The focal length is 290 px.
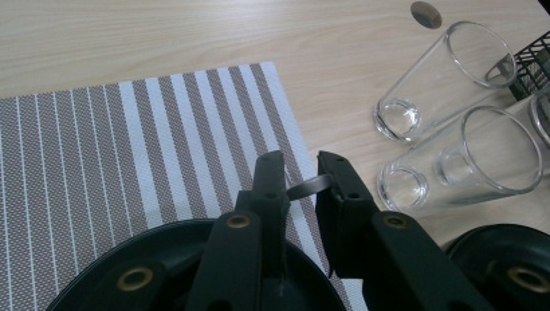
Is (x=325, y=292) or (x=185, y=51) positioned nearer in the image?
(x=325, y=292)

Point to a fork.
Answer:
[310,185]

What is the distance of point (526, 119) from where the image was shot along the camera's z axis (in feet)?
0.704

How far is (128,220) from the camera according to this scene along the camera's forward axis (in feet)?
0.726

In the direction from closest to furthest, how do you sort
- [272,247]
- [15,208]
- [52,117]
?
1. [272,247]
2. [15,208]
3. [52,117]

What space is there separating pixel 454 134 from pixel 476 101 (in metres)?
0.063

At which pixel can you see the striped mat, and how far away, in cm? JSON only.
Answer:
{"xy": [109, 152], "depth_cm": 23.7}

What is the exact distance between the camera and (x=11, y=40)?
0.252 metres

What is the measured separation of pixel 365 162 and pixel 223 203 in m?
0.146

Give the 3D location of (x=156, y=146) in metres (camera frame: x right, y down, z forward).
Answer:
(-0.102, -0.007, 0.248)

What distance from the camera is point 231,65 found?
29.7 cm

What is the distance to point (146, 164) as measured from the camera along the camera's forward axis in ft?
0.789

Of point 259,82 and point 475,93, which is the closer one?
point 475,93

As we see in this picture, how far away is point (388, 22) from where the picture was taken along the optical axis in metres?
0.380

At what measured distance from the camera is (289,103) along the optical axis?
296 millimetres

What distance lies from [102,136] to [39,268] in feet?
0.346

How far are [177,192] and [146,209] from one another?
27mm

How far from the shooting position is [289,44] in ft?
1.066

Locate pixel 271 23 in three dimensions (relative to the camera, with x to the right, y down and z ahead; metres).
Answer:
(-0.004, -0.150, 0.331)
